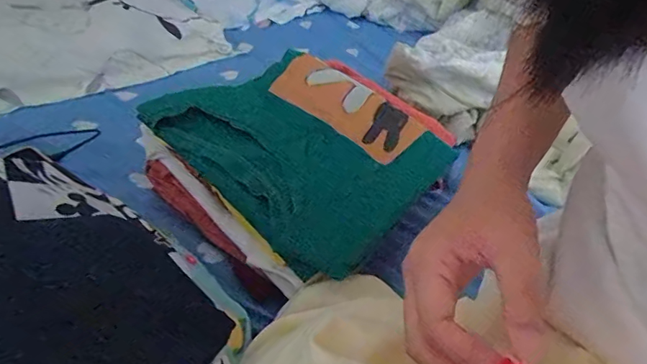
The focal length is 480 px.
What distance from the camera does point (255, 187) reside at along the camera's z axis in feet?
1.48

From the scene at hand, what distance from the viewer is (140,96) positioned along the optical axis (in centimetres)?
73.9

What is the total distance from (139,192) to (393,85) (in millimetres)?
364

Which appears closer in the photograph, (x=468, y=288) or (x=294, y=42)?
(x=468, y=288)

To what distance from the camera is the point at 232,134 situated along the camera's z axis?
0.48 metres

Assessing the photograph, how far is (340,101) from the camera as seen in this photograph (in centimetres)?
54.8

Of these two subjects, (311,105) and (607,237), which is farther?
(311,105)

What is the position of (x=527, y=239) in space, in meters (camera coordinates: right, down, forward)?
(0.105, 0.030, 0.242)

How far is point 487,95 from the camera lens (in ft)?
2.00

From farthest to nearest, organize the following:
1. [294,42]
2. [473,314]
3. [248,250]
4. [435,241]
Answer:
1. [294,42]
2. [248,250]
3. [435,241]
4. [473,314]

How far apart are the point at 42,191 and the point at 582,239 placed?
0.34 m

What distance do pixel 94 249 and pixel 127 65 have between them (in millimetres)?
522

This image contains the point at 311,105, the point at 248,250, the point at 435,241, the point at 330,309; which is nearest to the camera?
the point at 435,241

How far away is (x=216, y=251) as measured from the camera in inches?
19.55

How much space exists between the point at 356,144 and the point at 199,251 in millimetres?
196

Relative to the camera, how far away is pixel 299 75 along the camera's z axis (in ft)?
1.91

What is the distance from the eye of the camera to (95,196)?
1.160ft

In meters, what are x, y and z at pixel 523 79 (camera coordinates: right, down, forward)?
(0.068, -0.035, 0.159)

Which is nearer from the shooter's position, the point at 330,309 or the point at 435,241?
the point at 435,241

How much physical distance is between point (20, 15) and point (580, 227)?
818 mm

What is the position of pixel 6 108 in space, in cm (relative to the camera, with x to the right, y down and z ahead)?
(-44.8, -10.5, 70.6)

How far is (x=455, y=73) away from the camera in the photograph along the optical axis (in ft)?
1.99

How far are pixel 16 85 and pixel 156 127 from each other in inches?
14.24
